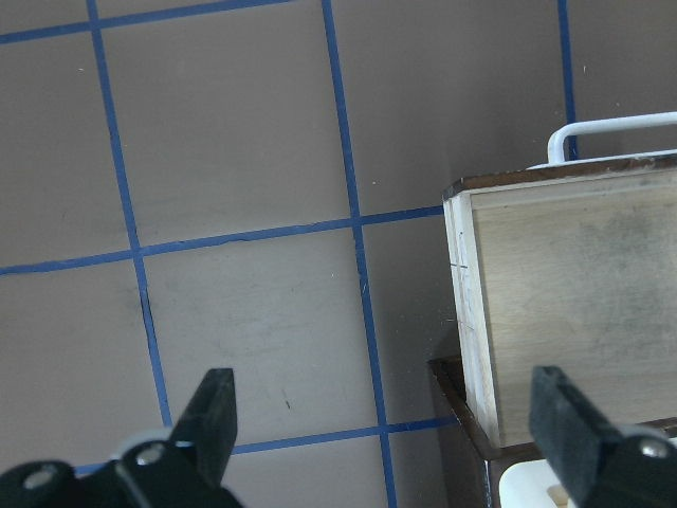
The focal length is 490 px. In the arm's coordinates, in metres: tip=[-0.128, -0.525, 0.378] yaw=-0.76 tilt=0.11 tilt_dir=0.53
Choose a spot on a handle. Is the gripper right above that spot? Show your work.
Handle: pixel (661, 119)
Going straight down, the gripper lands at: (355, 253)
Offset right in the picture ≈ 0.238 m
Offset up in the picture ≈ 0.116 m
Picture right, in the arm's axes = (cos(yaw), sin(yaw)) = (cos(-0.76), sin(-0.76)) = (0.725, -0.689)
Picture up, in the arm's axes = (-sin(yaw), cos(yaw)) = (0.689, 0.725)
Move = offset right × picture right + offset up × picture up = 0.238 × (0.725, -0.689) + 0.116 × (0.689, 0.725) = (0.252, -0.080) m
New position = tip + move = (-0.128, -0.525) + (0.252, -0.080) = (0.124, -0.605) m
Distance to move = √(0.252² + (-0.080)²) = 0.264 m
Lined up (within 0.02 m)? 0.264 ≥ 0.02, so no
